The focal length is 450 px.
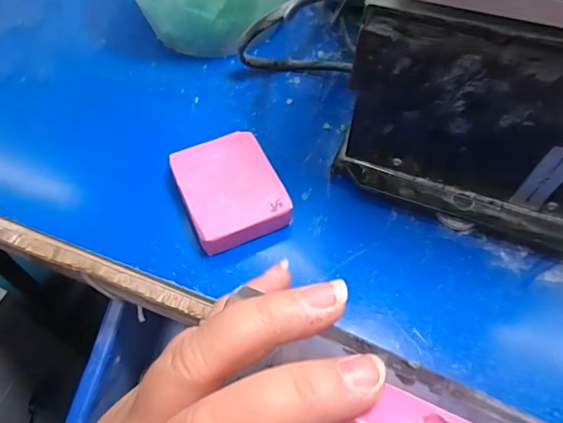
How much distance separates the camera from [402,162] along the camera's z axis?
275 mm

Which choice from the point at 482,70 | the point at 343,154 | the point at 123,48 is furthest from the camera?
the point at 123,48

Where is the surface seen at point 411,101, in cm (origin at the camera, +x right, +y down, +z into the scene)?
(6.7, -5.7, 23.4)

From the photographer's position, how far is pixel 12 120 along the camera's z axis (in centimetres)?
32.4

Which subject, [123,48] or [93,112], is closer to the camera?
[93,112]

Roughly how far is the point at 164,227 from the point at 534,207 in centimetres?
21.7

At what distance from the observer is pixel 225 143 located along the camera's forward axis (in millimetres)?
290

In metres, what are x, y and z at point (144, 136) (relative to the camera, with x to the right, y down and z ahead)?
(-0.102, -0.056, 0.322)

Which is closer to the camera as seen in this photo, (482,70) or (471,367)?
(482,70)

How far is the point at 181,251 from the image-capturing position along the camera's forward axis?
0.27m

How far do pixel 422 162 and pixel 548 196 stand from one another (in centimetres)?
6.6

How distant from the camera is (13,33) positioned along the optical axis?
15.09 inches

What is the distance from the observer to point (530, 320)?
0.823ft

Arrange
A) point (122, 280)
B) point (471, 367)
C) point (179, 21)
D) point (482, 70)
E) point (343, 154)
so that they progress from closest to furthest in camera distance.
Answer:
point (482, 70) → point (471, 367) → point (122, 280) → point (343, 154) → point (179, 21)

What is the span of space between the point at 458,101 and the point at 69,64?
311 millimetres

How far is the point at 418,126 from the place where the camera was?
0.25 m

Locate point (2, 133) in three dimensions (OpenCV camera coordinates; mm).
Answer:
(-209, -58, 316)

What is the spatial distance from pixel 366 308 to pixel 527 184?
0.364ft

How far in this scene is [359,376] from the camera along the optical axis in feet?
0.38

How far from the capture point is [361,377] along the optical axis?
11.6cm

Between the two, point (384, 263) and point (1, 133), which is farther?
point (1, 133)

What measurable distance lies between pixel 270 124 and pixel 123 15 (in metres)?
0.19

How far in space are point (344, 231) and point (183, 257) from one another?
9.9 cm
